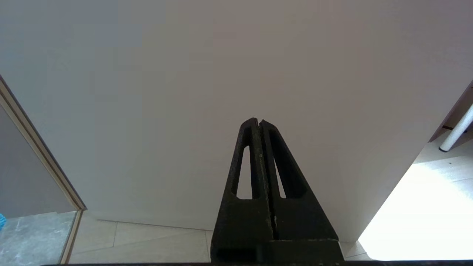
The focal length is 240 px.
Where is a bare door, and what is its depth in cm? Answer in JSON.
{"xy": [236, 74], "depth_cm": 45.8}
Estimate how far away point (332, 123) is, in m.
0.51
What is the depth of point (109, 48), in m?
0.45
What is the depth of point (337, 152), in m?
0.56
